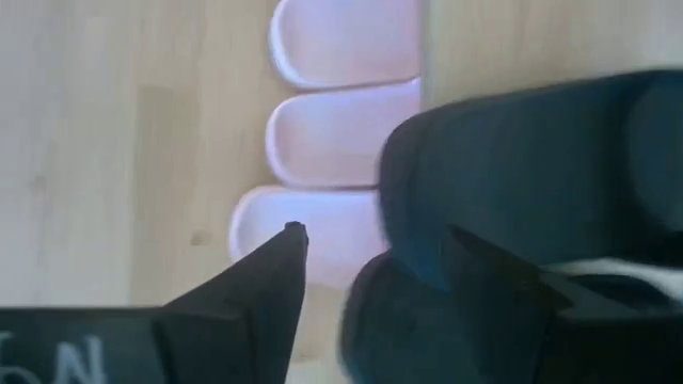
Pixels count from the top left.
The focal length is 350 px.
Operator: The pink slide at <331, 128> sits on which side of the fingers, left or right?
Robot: left
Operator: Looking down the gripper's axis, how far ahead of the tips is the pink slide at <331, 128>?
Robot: roughly 19.8 centimeters
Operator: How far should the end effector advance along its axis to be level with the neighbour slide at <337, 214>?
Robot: roughly 18.1 centimeters
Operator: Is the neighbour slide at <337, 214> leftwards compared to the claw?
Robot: yes
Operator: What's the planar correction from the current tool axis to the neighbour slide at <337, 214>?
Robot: left by 1.5 centimeters and down by 7.1 centimeters
